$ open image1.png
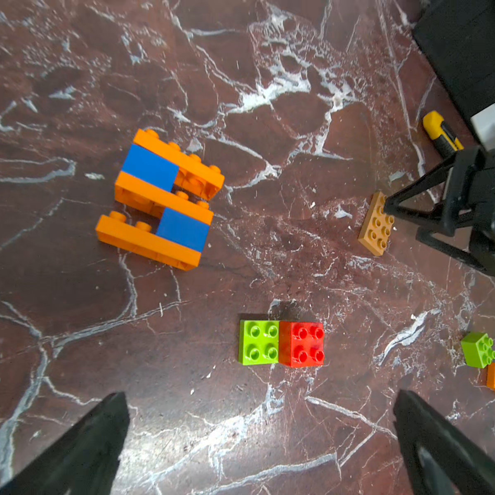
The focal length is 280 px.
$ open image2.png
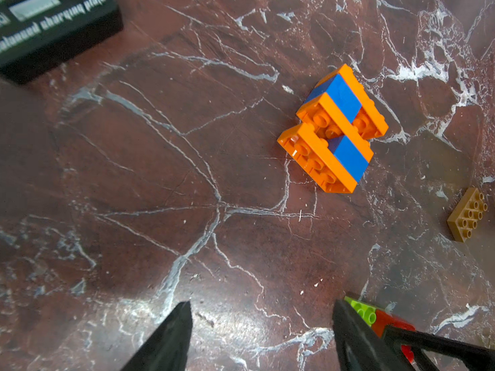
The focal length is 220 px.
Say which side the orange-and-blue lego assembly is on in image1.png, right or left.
left
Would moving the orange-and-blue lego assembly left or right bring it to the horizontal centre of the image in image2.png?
left
